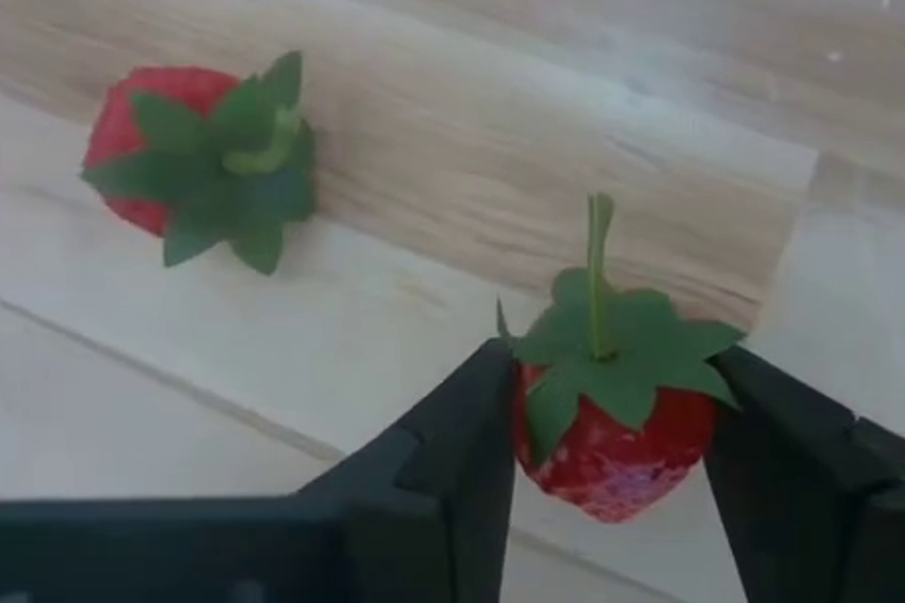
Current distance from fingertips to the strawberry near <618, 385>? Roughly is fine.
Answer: 19 mm
